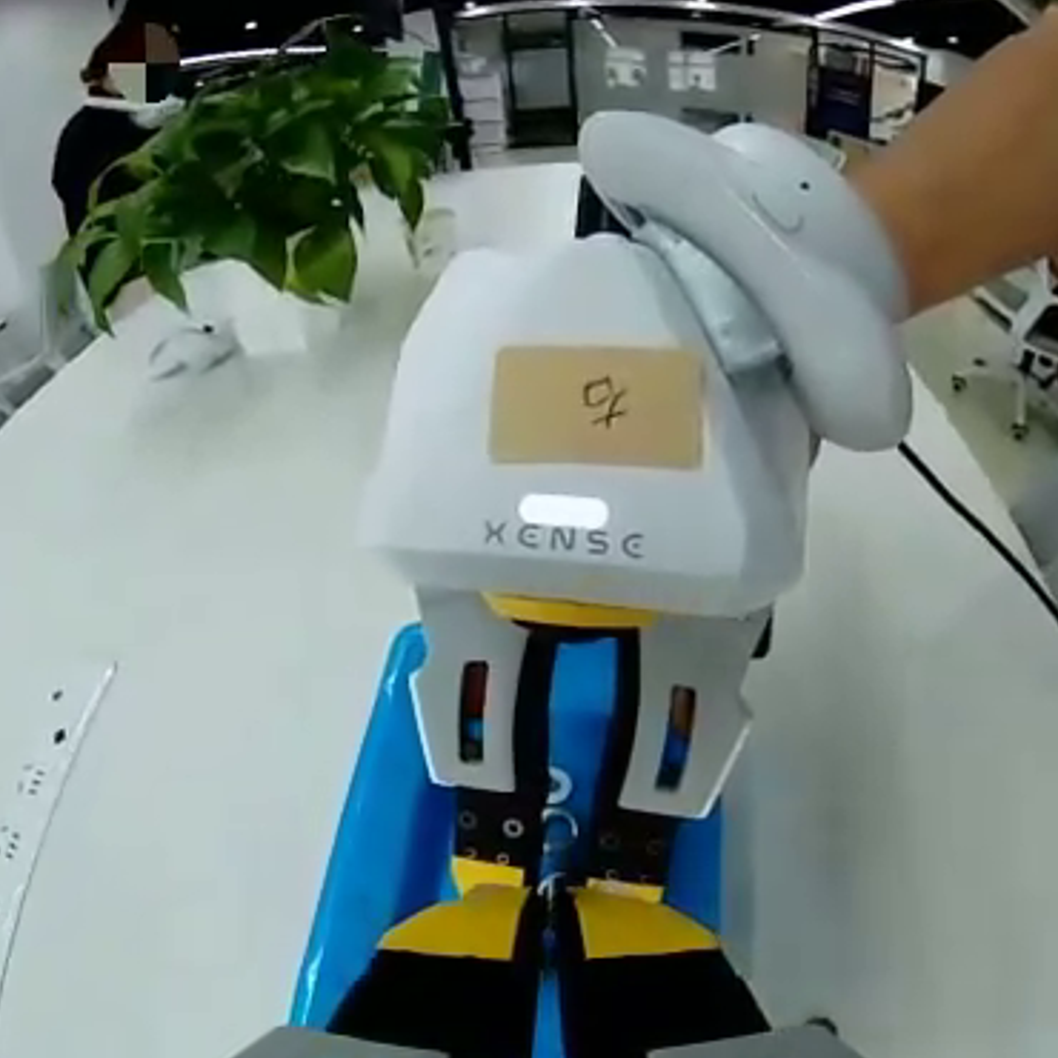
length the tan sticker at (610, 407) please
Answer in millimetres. Best guess, 25 mm.
